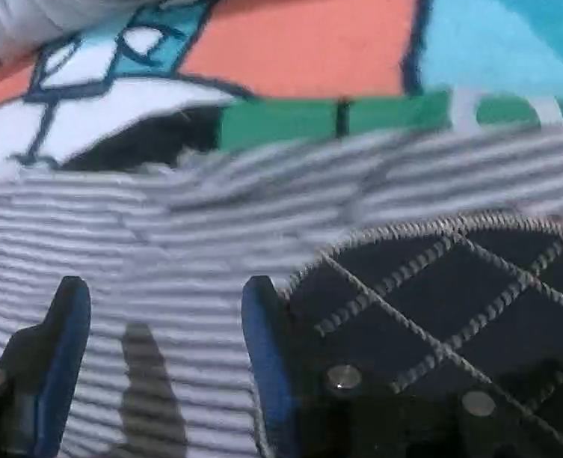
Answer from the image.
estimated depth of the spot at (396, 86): 8 inches.
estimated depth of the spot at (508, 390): 4 inches.
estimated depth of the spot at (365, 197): 6 inches.
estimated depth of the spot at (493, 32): 7 inches.
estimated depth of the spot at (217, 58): 9 inches.
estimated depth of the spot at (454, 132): 5 inches.
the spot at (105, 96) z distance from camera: 10 inches.
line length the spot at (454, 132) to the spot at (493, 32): 4 inches.
